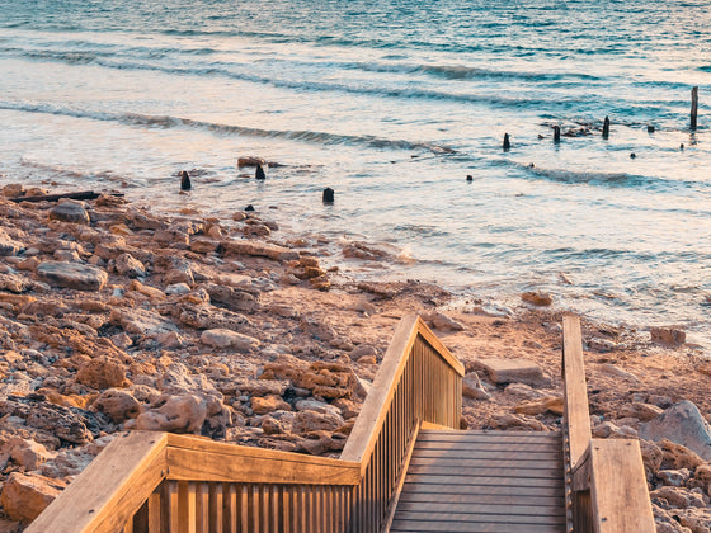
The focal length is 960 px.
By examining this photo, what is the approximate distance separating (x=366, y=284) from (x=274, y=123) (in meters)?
16.1

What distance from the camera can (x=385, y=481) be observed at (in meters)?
5.66

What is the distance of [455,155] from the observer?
24478 millimetres

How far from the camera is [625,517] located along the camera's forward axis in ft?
7.99

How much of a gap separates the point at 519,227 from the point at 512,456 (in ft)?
37.1

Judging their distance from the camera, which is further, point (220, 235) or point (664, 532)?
point (220, 235)

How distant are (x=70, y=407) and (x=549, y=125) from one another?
2360 centimetres

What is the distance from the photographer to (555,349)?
38.7 ft

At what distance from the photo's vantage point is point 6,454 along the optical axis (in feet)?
21.6

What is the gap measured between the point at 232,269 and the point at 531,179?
31.6 feet

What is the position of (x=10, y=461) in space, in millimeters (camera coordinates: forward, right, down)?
(6522, -2175, 1229)

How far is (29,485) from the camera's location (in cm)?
540

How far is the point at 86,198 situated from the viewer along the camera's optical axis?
18499 mm

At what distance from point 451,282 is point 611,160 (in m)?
10.9

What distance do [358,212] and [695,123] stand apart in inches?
573

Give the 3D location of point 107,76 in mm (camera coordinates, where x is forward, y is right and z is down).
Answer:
(40669, -10159, -7893)

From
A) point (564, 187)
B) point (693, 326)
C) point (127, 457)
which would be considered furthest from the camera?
point (564, 187)

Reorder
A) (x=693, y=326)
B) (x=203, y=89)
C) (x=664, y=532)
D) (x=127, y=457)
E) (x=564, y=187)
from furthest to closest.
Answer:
(x=203, y=89)
(x=564, y=187)
(x=693, y=326)
(x=664, y=532)
(x=127, y=457)

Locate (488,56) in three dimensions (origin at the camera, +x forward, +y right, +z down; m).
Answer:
(47.64, 6.70, -10.61)

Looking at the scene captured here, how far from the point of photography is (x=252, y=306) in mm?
12435

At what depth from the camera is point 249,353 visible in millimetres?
10419

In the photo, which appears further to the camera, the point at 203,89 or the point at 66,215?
the point at 203,89
